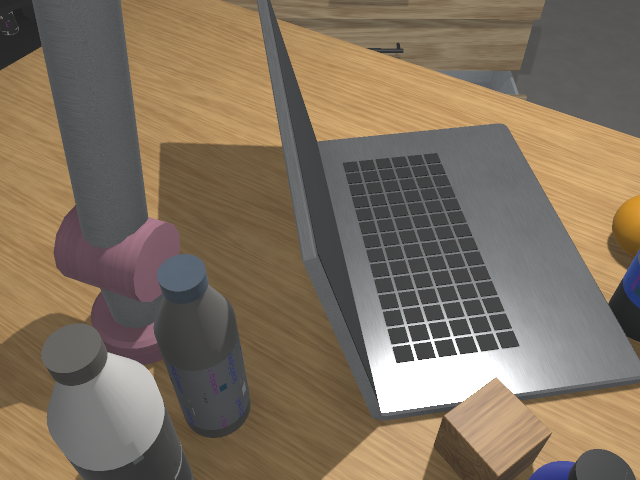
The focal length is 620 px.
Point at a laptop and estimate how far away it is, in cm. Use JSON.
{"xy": [441, 262], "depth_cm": 60.8}
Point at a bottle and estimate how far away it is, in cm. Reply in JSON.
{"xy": [108, 412], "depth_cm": 33.8}
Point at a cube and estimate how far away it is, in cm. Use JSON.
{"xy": [490, 435], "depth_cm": 44.5}
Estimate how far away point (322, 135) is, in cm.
76.0
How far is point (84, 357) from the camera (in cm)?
31.6
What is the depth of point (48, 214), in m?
0.67
